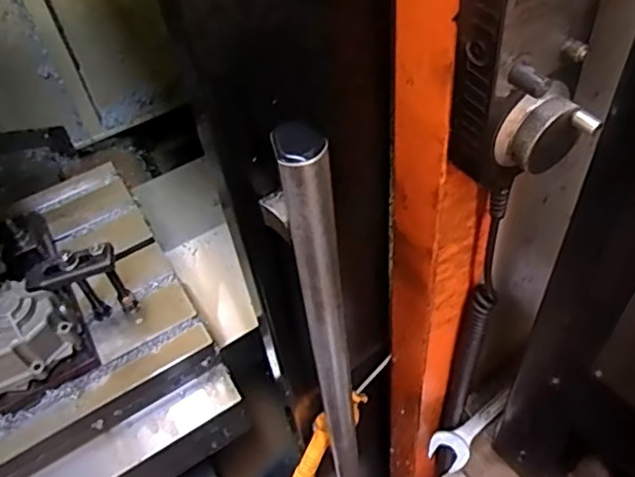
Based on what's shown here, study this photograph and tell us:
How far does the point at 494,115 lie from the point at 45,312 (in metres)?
0.796

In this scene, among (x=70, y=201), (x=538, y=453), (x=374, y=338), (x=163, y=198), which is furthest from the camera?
(x=163, y=198)

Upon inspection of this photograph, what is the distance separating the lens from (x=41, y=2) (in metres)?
1.505

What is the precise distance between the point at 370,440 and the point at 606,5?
0.782m

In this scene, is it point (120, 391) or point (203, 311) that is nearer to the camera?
point (120, 391)

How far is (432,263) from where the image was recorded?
44.8 cm

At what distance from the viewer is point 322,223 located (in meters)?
0.345

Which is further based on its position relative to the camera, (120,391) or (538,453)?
(120,391)

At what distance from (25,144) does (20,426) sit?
40.49 inches

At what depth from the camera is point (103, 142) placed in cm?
184.0

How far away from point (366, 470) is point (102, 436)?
0.427 meters

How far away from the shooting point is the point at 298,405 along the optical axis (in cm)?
68.8

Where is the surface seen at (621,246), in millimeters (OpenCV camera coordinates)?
(185, 5, 349)

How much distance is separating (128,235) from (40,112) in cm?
77.4

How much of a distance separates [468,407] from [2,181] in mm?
1385

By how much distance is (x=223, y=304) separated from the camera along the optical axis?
1140 mm

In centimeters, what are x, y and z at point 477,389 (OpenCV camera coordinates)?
(19.2, 17.9, 70.9)

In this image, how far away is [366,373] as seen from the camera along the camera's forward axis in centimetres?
67.7

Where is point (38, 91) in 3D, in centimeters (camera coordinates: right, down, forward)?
(-77.6, -41.3, 164.2)

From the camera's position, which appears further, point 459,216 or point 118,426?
point 118,426

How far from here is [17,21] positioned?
1503 millimetres

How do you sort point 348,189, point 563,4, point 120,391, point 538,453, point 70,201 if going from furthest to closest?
point 70,201 > point 120,391 > point 538,453 > point 348,189 > point 563,4

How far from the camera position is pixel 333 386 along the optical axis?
504mm
